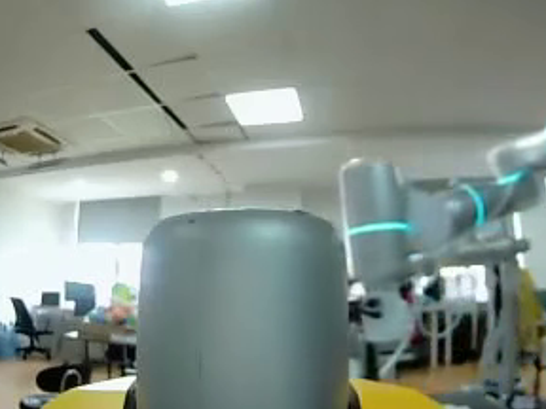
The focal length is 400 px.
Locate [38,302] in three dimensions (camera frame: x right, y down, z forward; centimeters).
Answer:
(-352.8, 147.9, 521.8)

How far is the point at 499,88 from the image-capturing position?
3.10 metres

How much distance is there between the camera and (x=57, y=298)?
5364 mm

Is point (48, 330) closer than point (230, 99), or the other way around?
point (230, 99)

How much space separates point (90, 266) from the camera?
5.50m

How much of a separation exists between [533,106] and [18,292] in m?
6.86

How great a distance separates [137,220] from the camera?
5.61 m

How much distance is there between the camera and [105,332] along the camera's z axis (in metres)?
2.05

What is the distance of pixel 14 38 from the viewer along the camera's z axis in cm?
217.0

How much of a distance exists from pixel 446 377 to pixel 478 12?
128.30 inches

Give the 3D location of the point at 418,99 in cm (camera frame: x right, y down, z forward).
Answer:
(133.7, -96.4, 344.0)

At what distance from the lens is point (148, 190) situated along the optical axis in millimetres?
5526

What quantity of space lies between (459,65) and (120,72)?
2.68 metres

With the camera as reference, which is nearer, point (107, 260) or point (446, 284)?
point (446, 284)

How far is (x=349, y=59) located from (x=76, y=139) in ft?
9.75

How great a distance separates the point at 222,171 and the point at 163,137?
1002 millimetres

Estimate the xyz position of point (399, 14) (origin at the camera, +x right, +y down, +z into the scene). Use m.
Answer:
(0.827, -1.229, 2.305)

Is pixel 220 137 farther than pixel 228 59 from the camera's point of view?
Yes

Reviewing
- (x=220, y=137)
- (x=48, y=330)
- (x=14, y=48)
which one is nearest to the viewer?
(x=14, y=48)

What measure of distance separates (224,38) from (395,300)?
2403mm

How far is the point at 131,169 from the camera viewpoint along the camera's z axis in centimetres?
468.5

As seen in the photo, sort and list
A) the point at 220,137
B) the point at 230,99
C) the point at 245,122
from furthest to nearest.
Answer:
1. the point at 220,137
2. the point at 245,122
3. the point at 230,99

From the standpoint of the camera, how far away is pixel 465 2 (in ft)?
6.94
